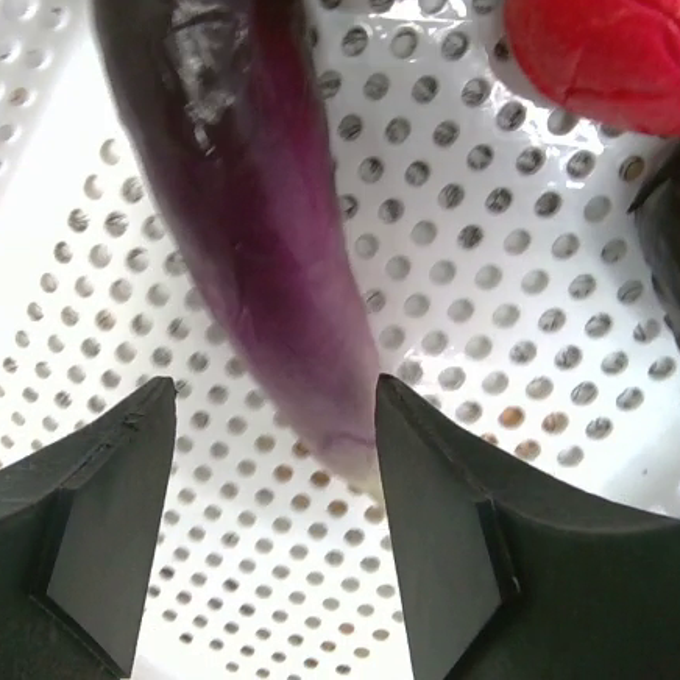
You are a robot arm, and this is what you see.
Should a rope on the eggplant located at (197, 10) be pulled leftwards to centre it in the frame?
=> no
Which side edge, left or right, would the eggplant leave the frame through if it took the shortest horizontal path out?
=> left
